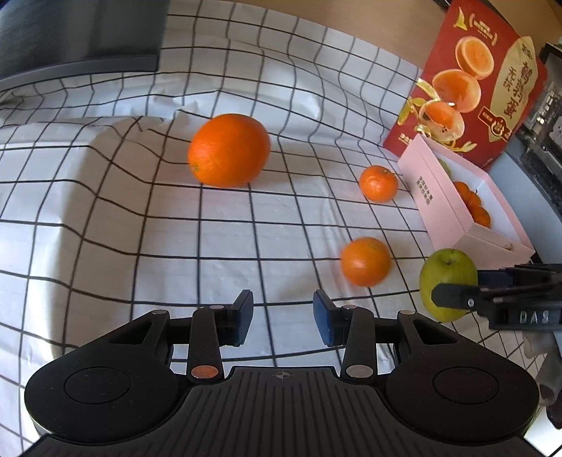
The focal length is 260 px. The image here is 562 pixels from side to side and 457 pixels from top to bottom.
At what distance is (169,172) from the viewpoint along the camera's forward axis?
239 mm

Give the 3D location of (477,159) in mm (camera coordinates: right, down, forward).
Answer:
(364, -134, 377)

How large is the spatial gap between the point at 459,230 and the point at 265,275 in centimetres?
21.6

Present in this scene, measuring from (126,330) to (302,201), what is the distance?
217 mm

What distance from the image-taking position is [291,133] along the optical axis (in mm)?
337

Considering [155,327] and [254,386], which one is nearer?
[254,386]

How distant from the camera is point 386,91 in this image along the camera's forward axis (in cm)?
39.2

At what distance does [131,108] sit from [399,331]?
13.47 inches

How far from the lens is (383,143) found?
1.383 feet

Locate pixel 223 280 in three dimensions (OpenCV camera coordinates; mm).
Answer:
(-42, 36, 186)

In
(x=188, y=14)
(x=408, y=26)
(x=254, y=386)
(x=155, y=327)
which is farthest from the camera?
(x=408, y=26)

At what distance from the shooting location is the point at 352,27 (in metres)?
0.303

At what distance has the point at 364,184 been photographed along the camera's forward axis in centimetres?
28.8

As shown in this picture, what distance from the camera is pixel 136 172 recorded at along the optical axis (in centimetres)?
21.2

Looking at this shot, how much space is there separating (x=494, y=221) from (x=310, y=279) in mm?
392

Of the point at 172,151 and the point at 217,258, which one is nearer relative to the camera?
the point at 217,258

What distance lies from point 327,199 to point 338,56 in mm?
247

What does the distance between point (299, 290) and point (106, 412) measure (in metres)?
0.169

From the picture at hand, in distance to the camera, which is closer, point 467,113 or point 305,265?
point 305,265

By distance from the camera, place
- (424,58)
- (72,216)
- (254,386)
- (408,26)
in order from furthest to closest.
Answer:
(424,58)
(408,26)
(72,216)
(254,386)

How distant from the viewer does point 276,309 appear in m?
0.183

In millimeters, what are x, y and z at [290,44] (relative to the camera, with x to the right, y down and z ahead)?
(13, -276, 317)

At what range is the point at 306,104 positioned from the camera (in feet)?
1.068
